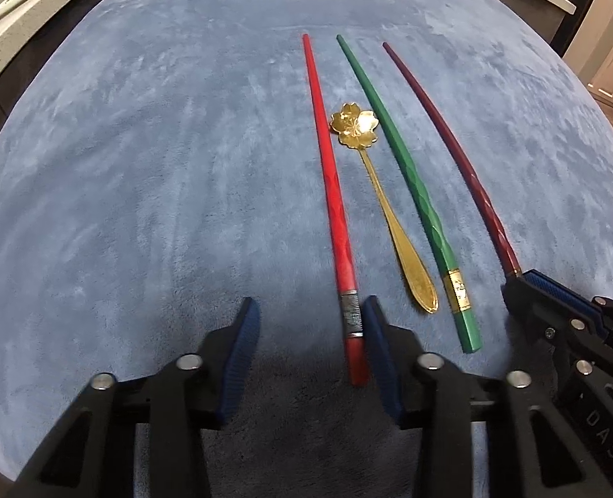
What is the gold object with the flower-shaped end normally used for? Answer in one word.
Stirring
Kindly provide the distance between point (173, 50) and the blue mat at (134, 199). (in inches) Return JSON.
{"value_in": 5.7}
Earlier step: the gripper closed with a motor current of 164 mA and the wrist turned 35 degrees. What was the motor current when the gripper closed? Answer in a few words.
It was 164 mA.
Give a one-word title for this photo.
Utensils
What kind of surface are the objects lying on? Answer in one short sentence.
They are lying on a flat, mottled blue-grey surface.
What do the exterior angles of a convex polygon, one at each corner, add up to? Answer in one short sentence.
They add up to 360 degrees.
